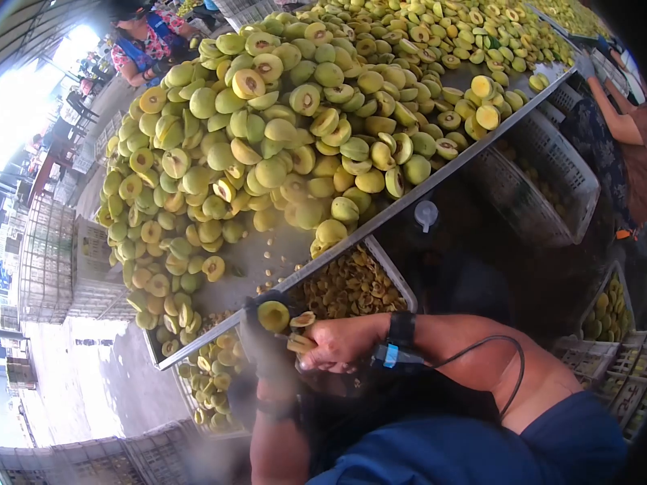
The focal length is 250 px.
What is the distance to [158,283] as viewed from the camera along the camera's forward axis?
1.726 feet

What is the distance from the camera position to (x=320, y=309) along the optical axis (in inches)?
28.10

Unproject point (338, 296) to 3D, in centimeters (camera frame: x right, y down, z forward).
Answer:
(4.5, 15.7, 71.1)

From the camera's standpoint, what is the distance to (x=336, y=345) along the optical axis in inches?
12.25

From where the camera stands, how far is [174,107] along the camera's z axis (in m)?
0.378

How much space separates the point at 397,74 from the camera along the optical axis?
443 millimetres

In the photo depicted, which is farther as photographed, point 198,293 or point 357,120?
point 198,293

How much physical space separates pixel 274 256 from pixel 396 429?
1.376 feet

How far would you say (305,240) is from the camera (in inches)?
20.55

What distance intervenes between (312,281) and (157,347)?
50.5cm

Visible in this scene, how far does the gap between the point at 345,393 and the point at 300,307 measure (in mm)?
347

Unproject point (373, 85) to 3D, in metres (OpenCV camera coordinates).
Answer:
(0.107, -0.317, 0.424)

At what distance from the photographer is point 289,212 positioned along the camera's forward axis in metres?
0.517

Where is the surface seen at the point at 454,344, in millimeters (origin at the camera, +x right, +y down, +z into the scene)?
(178, 132, 279)

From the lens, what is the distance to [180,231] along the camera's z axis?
578 millimetres

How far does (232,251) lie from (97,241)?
882 millimetres

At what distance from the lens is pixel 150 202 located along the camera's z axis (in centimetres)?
49.2

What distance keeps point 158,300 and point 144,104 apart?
49.1 cm

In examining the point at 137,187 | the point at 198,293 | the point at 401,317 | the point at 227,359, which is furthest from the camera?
the point at 227,359

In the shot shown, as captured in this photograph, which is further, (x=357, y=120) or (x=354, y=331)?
(x=357, y=120)

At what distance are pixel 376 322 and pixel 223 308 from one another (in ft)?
1.245

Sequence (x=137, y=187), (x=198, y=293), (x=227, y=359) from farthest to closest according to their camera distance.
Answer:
1. (x=227, y=359)
2. (x=198, y=293)
3. (x=137, y=187)

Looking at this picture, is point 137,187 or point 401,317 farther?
point 137,187
